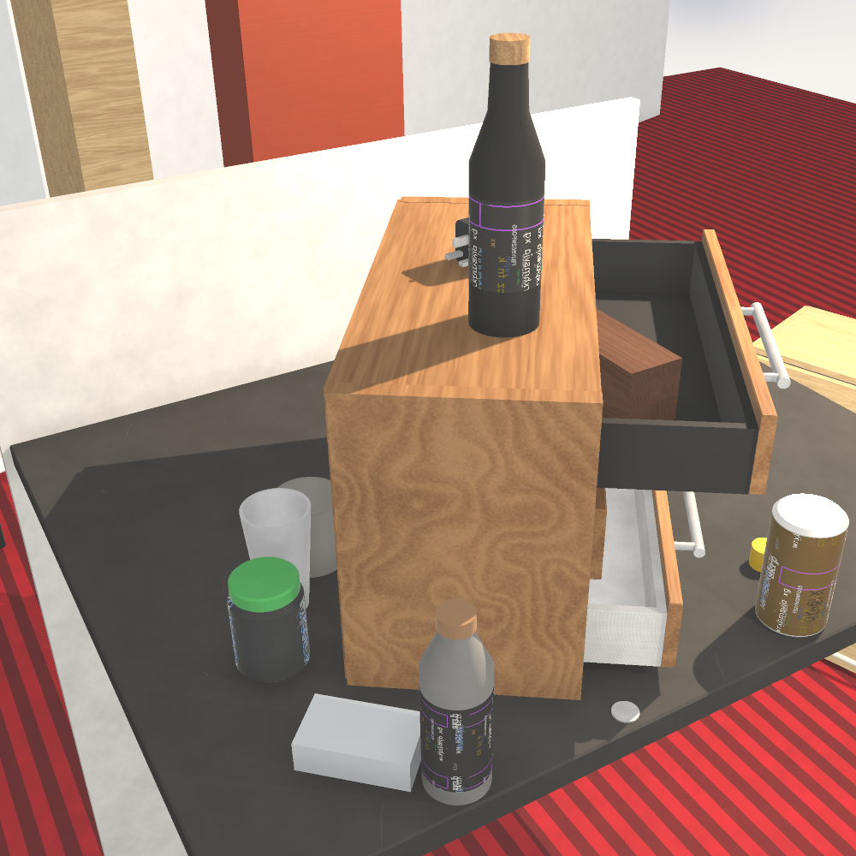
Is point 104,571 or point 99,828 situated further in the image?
point 99,828

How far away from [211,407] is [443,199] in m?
0.429

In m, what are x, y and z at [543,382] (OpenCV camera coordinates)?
(0.088, -0.035, 0.824)

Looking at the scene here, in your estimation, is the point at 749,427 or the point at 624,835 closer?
the point at 749,427

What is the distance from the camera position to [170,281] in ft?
4.394

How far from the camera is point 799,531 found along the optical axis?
0.951m

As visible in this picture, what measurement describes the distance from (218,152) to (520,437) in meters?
3.155

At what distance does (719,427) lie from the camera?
826 mm

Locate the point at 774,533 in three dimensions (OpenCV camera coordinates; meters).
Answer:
(0.312, 0.095, 0.976)

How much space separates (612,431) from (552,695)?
0.842 ft

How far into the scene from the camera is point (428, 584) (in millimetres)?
897

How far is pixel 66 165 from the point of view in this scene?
249.1 centimetres

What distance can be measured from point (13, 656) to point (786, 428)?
1.658 m

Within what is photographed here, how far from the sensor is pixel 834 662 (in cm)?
217.2

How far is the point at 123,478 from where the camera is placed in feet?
4.142

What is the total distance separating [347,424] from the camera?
0.826 m

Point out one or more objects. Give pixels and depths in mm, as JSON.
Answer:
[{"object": "can", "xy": [800, 564], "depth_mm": 964}, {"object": "cup", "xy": [282, 537], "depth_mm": 986}]
